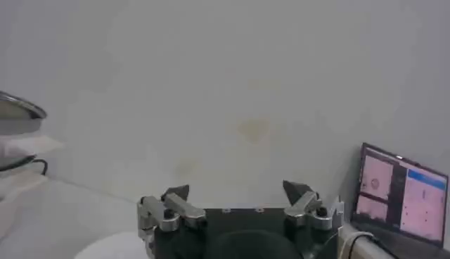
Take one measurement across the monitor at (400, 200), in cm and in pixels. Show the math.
Actual size: about 23.8 cm
Edges: (392, 230), (412, 161)
Size in the image = sqrt((412 - 392)^2 + (230 - 161)^2) = 72 px
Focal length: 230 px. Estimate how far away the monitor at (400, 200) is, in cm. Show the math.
Distance from the camera = focal length * actual size / size in the image = 230 * 23.8 / 72 = 76.0 cm
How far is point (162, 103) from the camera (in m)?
0.65
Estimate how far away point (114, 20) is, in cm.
62.0
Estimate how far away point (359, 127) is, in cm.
73.6
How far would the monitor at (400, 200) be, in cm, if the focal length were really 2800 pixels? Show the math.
Distance from the camera = focal length * actual size / size in the image = 2800 * 23.8 / 72 = 925.6 cm
